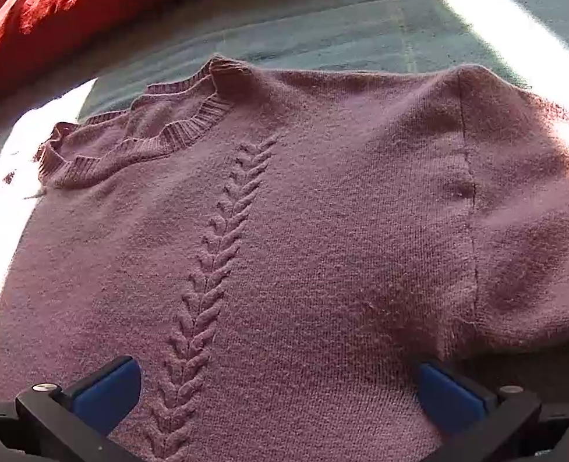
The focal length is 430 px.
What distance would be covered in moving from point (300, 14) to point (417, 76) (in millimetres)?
179

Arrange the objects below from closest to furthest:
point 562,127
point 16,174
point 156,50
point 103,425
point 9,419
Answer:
point 9,419, point 103,425, point 562,127, point 16,174, point 156,50

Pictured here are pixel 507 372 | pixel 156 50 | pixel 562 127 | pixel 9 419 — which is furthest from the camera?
pixel 156 50

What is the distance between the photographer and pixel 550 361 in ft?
0.427

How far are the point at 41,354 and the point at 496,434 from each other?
220 millimetres

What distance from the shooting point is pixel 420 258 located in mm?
164

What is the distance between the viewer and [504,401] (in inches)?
3.31

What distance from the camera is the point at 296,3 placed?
1.245ft

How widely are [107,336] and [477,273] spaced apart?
167mm

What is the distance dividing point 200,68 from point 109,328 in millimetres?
239

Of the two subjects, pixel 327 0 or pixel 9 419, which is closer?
pixel 9 419

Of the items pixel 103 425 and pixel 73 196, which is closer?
pixel 103 425

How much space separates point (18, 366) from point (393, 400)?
0.655 ft

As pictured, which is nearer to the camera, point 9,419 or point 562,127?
point 9,419

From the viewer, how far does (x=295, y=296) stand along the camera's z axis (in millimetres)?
176

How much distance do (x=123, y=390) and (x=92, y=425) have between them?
20 millimetres

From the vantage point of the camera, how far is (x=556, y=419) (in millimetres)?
71

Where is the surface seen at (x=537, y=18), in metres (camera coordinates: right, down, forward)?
(0.190, -0.164, 0.259)

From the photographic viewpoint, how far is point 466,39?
0.268 metres

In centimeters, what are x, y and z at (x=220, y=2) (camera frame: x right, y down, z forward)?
(-7.2, -26.2, 44.4)

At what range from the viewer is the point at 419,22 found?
29.9cm

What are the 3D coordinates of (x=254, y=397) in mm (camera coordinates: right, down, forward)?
(-11, 63, 156)

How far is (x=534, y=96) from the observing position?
0.667 feet
